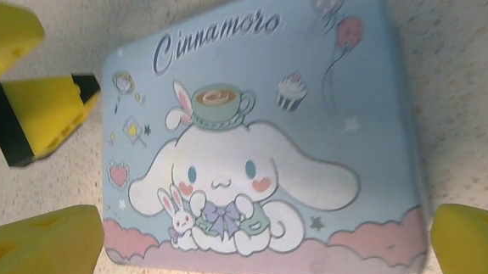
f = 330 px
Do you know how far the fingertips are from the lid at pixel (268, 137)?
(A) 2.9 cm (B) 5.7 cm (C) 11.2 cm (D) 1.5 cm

B

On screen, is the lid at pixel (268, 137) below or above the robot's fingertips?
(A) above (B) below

A

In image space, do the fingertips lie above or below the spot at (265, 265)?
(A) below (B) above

B

